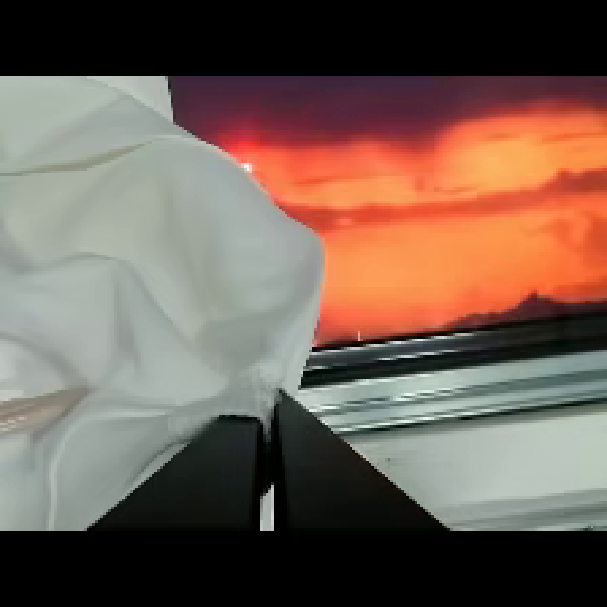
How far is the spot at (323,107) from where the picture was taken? 41.5 centimetres.
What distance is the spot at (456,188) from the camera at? 43.1 centimetres.
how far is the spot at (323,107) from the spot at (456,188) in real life 10.8 centimetres.
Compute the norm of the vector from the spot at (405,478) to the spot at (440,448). 3.5 centimetres.
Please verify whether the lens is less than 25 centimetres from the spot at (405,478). No.
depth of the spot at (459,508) 47.7 centimetres.
